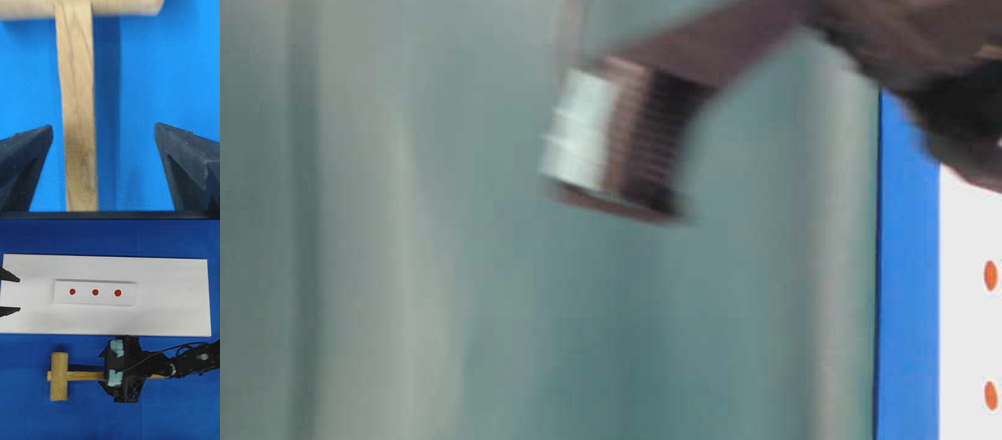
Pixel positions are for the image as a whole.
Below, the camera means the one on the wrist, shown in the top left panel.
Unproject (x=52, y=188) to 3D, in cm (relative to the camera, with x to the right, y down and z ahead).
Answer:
(-3.6, 4.8, 18.3)

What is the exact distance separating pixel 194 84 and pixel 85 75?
0.242 ft

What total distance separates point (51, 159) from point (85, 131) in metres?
0.041

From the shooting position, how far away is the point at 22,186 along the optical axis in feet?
0.410

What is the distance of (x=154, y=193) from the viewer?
0.598 feet

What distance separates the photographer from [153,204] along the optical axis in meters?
0.181

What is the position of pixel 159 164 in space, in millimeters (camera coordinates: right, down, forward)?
(31, 34, 185)

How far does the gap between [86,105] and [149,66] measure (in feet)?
0.189

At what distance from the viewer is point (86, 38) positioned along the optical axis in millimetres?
166

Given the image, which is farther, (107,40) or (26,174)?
(107,40)

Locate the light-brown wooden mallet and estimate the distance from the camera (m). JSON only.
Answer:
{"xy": [77, 115], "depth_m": 0.160}

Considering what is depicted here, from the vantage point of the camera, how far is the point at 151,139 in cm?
18.7

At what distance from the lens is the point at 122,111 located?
0.191 metres

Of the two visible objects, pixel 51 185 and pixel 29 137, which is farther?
pixel 51 185

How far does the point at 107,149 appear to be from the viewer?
0.613ft

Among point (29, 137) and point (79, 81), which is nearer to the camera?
point (29, 137)

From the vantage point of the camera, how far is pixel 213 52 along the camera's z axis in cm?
19.5

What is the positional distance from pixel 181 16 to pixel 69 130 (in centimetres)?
10.8
